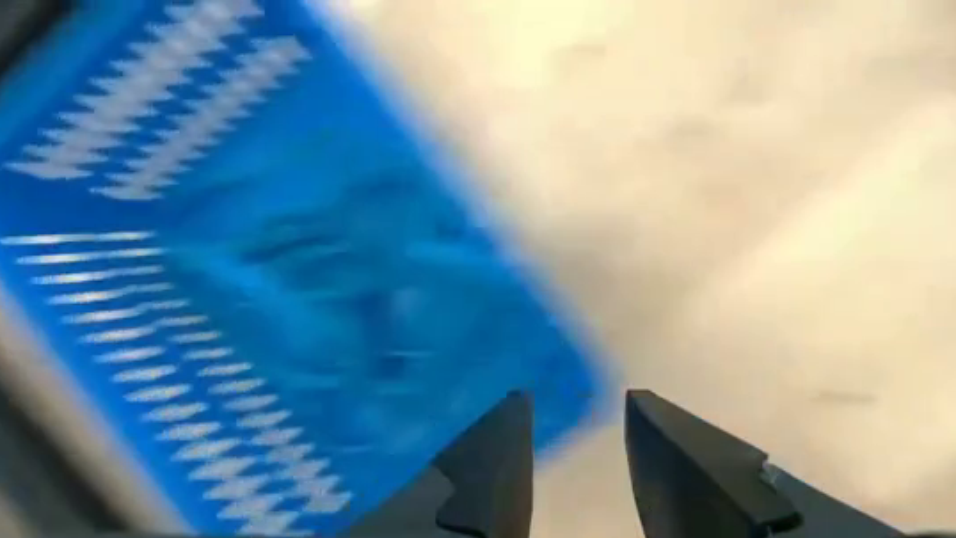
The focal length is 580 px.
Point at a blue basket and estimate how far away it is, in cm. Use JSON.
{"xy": [219, 267], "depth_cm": 19.9}
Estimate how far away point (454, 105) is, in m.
0.19
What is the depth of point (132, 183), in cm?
18.5
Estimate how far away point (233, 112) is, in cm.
18.6
